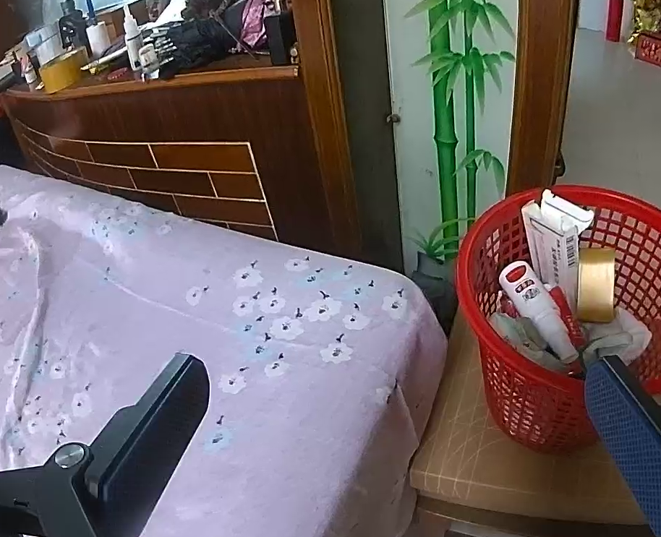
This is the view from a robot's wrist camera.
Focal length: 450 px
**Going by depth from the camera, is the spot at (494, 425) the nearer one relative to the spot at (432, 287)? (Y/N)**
Y

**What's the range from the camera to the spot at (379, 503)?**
about 31.4 cm

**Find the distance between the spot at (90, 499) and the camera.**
about 6.3 cm

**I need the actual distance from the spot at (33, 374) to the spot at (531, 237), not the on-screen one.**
about 47.0 cm

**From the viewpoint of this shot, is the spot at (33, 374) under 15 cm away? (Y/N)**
N

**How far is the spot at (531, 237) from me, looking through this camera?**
about 35.4 cm

